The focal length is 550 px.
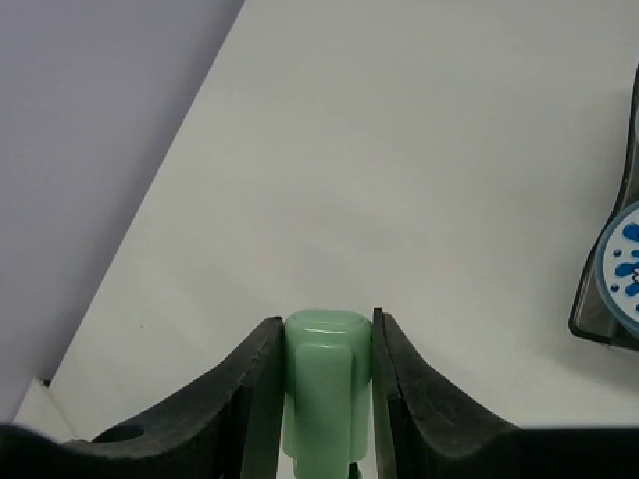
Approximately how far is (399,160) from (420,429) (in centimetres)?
34.3

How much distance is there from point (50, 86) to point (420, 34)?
34.2 centimetres

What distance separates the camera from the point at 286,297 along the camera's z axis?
1.397ft

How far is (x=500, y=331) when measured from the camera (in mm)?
315

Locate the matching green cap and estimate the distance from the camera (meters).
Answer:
(328, 386), 0.134 meters

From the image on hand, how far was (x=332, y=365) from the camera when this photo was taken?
0.438 ft

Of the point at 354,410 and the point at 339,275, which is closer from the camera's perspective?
the point at 354,410

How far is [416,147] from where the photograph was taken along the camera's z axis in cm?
39.6

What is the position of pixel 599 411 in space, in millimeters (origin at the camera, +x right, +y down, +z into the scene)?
(144, 89, 271)

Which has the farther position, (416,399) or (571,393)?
(571,393)

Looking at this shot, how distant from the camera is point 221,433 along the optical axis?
0.252ft

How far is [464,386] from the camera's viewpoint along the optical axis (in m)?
0.318

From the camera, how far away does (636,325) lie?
211mm

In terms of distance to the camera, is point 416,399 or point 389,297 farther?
point 389,297

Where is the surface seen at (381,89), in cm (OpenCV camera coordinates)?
(4.9, -11.8, 43.4)

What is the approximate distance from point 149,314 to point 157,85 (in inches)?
9.55

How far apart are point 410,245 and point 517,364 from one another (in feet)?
0.356

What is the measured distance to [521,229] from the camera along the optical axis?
0.328m
